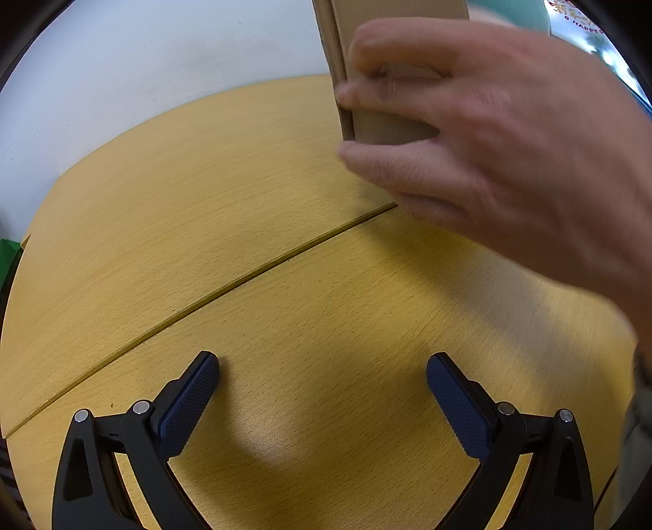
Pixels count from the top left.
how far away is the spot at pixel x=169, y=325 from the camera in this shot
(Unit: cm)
It's roughly 12.1 centimetres from the lens.

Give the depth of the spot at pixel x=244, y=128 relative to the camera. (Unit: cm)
Its depth is about 29.7 centimetres.

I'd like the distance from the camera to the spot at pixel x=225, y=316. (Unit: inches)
The spot at pixel x=225, y=316 sits about 5.1 inches away.

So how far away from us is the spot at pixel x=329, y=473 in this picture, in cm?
8.7 centimetres.

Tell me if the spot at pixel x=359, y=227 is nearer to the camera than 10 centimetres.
No

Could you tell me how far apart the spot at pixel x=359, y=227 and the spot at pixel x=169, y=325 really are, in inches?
Around 5.5 inches, point to point.

